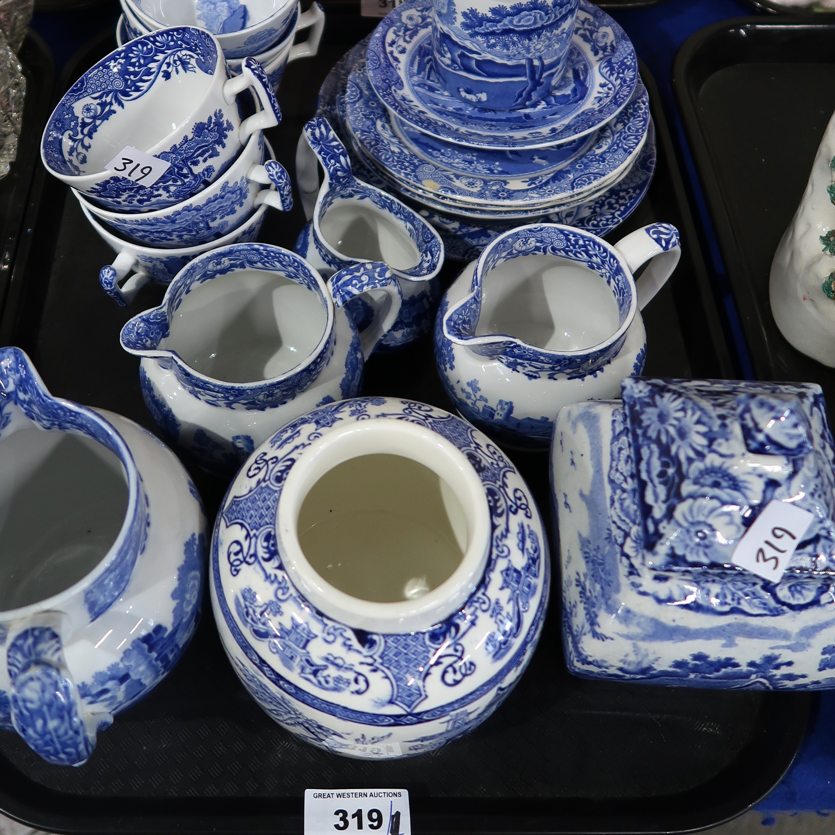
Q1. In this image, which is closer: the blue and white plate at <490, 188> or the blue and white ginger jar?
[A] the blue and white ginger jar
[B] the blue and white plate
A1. [A] the blue and white ginger jar

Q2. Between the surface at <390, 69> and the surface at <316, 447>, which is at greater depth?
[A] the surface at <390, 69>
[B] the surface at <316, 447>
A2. [A] the surface at <390, 69>

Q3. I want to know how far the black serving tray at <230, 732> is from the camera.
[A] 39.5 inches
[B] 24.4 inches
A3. [B] 24.4 inches

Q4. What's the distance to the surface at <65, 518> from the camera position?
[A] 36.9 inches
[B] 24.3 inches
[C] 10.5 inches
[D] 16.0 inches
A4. [B] 24.3 inches

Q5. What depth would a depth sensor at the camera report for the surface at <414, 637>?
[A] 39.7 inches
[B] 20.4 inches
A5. [B] 20.4 inches

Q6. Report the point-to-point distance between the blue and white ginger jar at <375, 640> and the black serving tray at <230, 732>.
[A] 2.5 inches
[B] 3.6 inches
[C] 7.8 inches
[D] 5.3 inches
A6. [D] 5.3 inches

